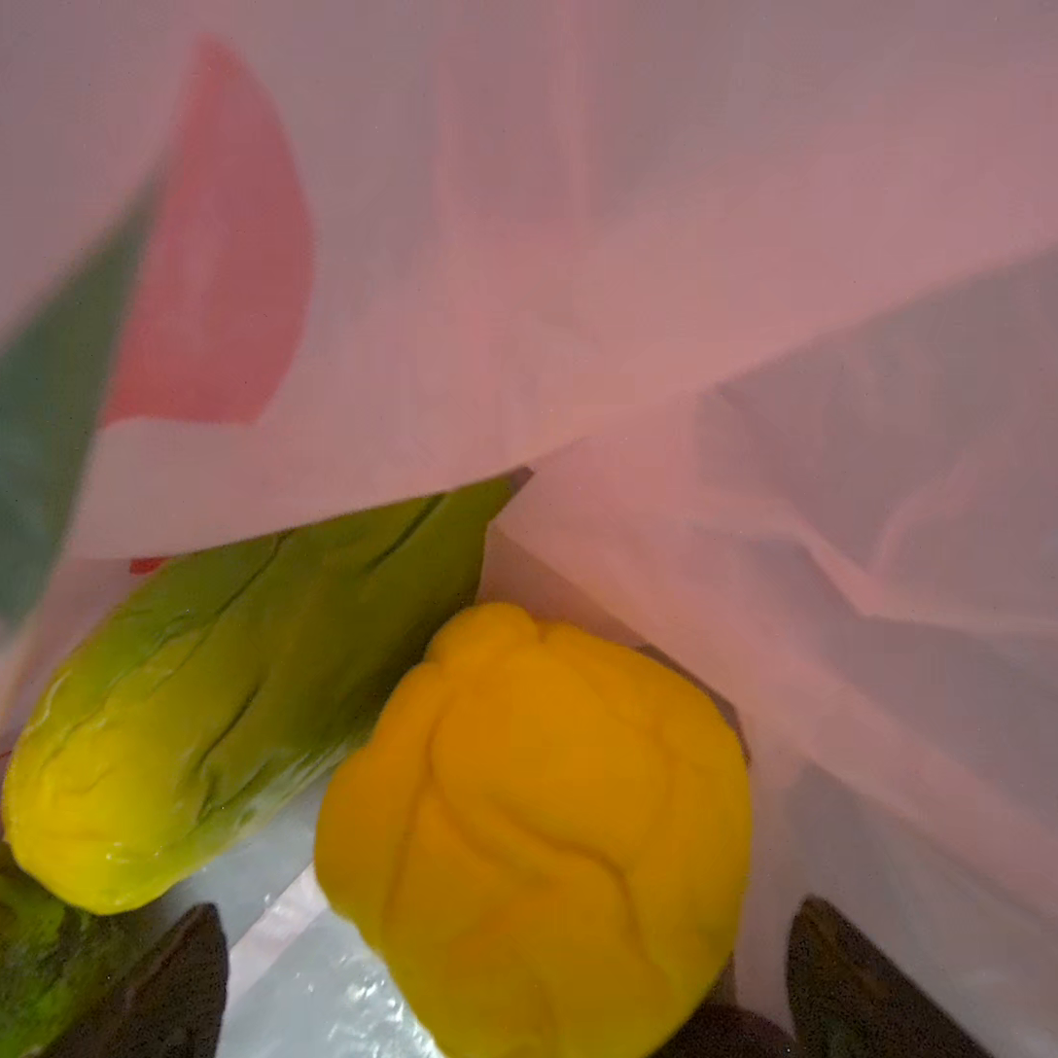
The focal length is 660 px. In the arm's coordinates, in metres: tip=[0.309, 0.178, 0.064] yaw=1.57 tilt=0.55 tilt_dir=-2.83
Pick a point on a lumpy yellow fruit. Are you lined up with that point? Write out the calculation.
Lumpy yellow fruit: at (513, 722)
Going straight down, the gripper lands at: (498, 926)
Offset right in the picture ≈ 0.002 m
Offset up in the picture ≈ 0.028 m
Picture right, in the arm's axes = (cos(yaw), sin(yaw)) = (cos(1.57), sin(1.57)) = (0.001, 1.000)
Picture up, in the arm's axes = (-sin(yaw), cos(yaw)) = (-1.000, 0.001)
Move = offset right × picture right + offset up × picture up = 0.002 × (0.001, 1.000) + 0.028 × (-1.000, 0.001) = (-0.028, 0.002) m
Goal = tip + move = (0.309, 0.178) + (-0.028, 0.002) = (0.281, 0.180) m
Length of the move = √((-0.028)² + 0.002²) = 0.028 m
Lined up (within 0.02 m)? 0.028 ≥ 0.02, so no
